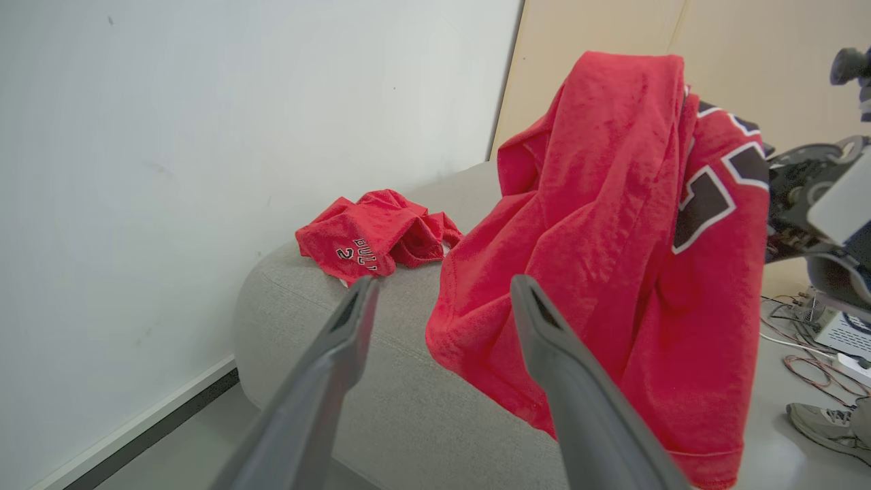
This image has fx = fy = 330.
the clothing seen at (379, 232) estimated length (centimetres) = 21
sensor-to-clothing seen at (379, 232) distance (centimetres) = 41
